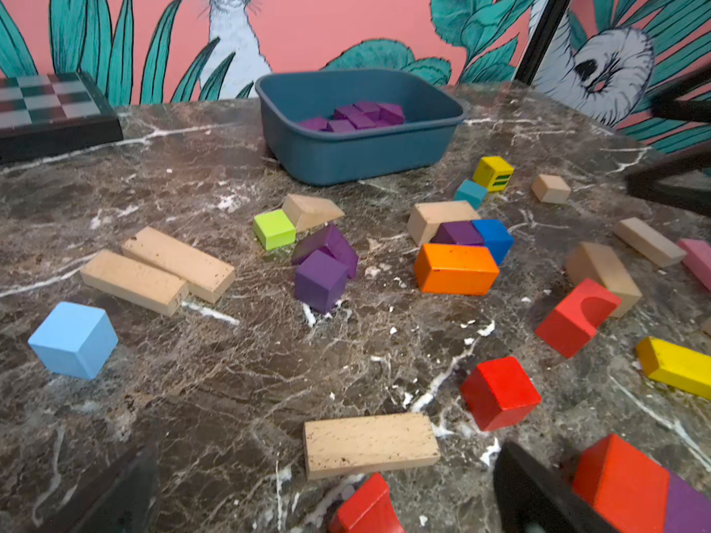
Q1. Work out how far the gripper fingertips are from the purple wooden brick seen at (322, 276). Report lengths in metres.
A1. It's 0.168 metres.

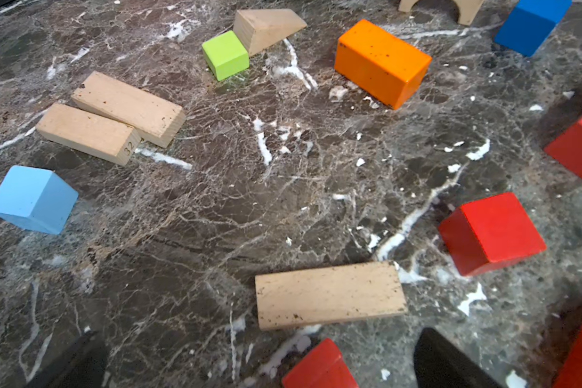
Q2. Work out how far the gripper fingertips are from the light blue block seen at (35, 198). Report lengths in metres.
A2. It's 0.163 metres.

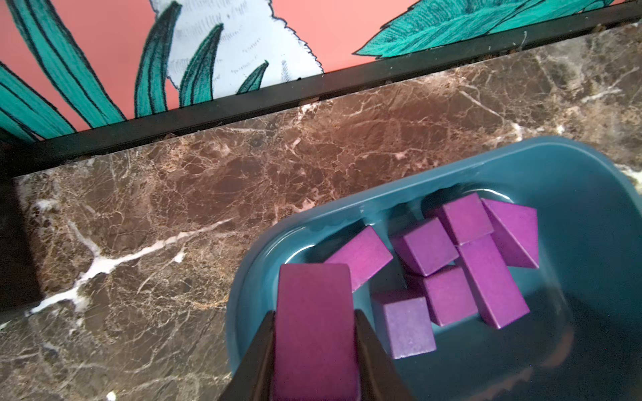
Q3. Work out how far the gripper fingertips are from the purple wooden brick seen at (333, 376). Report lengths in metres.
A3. It's 0.024 metres.

